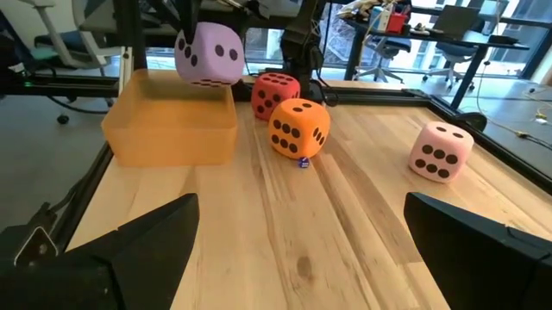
How far are the surface at (x=393, y=90) and the surface at (x=325, y=282) from each other?
65.4 cm
Need the closer of the surface at (x=147, y=262) and the surface at (x=376, y=144) to the camera.
the surface at (x=147, y=262)
Of the surface at (x=509, y=188) and the surface at (x=325, y=282), which lies nearer to the camera?
the surface at (x=325, y=282)
Relative to the surface at (x=393, y=90), how far back does the surface at (x=58, y=115) sit?
123.2 cm
distance from camera to the surface at (x=241, y=269)?
29.7 cm
Tell me the distance between the surface at (x=241, y=269) and the surface at (x=376, y=144).
38.1 cm
Estimate the real-world distance between the surface at (x=509, y=188) and the surface at (x=147, y=262).
60.0 cm
